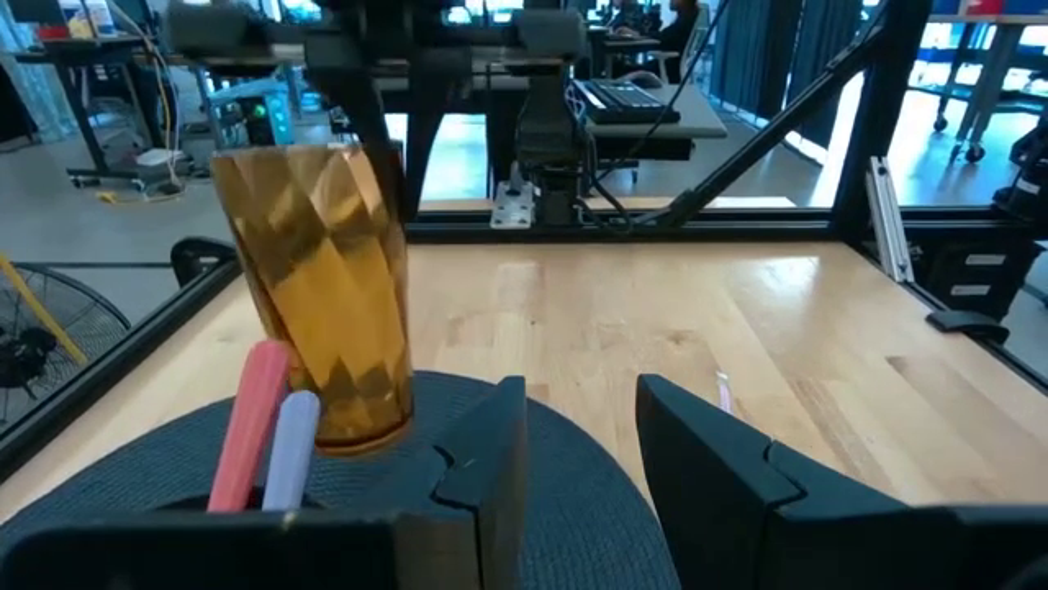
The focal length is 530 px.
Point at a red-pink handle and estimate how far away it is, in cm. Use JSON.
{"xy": [264, 377], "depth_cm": 24.1}
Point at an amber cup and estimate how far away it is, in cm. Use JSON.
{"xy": [318, 231], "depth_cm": 23.0}
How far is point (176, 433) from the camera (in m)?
0.363
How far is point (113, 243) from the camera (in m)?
2.896
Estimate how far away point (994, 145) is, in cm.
378.7
